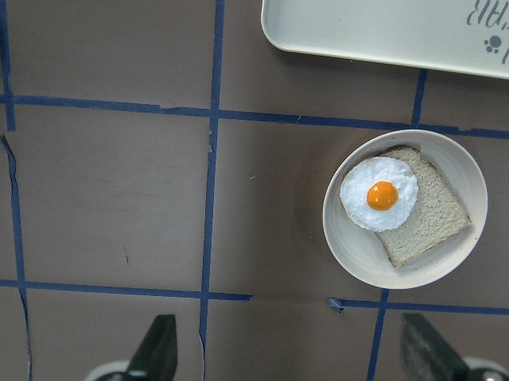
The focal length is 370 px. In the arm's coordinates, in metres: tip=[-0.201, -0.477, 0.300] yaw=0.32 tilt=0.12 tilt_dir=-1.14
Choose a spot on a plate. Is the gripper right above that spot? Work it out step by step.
Plate: pixel (355, 246)
Where the gripper would land: (263, 183)
Offset right in the picture ≈ 0.119 m
Offset up in the picture ≈ -0.084 m
Picture right, in the arm's axes = (cos(yaw), sin(yaw)) = (cos(0.32), sin(0.32)) = (0.949, 0.315)
Picture up, in the arm's axes = (-sin(yaw), cos(yaw)) = (-0.315, 0.949)
Move = offset right × picture right + offset up × picture up = 0.119 × (0.949, 0.315) + (-0.084) × (-0.315, 0.949) = (0.139, -0.042) m
Goal = tip + move = (-0.201, -0.477) + (0.139, -0.042) = (-0.062, -0.519) m
Length of the move = √(0.139² + (-0.042)²) = 0.145 m
Lined up (within 0.02 m)? 0.145 ≥ 0.02, so no
